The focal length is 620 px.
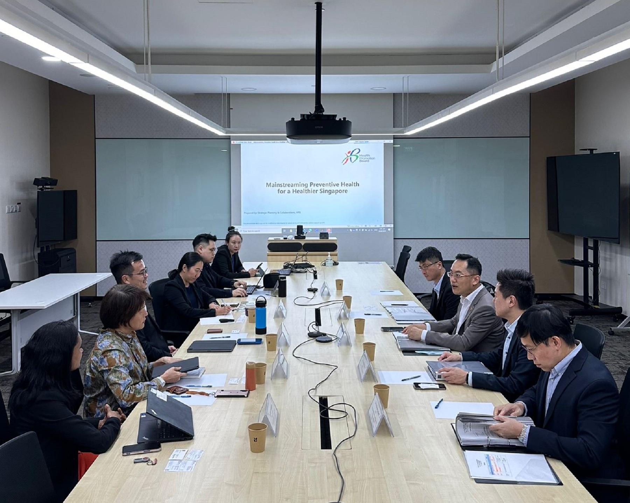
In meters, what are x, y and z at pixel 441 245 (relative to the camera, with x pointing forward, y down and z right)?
(10.39, -0.11, 2.12)

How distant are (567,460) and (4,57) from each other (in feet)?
23.8

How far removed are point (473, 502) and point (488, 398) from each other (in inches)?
42.6

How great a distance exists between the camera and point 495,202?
33.8ft

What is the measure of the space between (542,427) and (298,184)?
7917 millimetres

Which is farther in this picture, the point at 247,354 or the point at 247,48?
the point at 247,48

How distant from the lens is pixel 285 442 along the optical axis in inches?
99.3

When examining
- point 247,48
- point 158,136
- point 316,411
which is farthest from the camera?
point 158,136

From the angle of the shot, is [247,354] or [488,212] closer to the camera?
[247,354]

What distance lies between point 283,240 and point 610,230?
4513 millimetres

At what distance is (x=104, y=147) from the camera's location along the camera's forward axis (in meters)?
10.1

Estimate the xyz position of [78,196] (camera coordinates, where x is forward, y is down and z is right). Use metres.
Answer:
(10.13, -0.89, -3.88)

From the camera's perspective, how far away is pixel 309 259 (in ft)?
28.9

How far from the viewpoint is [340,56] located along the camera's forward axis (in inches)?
328

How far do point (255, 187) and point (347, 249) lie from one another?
1850 millimetres

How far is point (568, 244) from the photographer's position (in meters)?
10.2

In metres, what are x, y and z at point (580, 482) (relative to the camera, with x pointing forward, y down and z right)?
(2.38, 0.89, 1.02)

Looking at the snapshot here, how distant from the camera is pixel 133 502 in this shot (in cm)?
206

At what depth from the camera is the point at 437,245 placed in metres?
10.4

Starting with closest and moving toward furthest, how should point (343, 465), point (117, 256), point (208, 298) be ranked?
point (343, 465) → point (117, 256) → point (208, 298)

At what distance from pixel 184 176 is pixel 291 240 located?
7.69 ft

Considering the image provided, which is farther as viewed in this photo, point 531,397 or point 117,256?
point 117,256

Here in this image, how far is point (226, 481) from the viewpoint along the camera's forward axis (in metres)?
2.20
